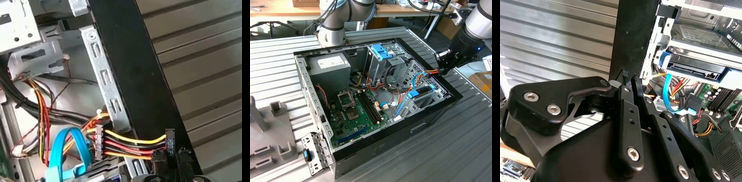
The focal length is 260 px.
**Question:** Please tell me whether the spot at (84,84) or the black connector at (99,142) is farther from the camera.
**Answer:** The spot at (84,84)

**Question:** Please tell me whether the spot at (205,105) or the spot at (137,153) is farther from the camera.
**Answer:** The spot at (205,105)

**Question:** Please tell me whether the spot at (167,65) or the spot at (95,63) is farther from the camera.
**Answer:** The spot at (167,65)

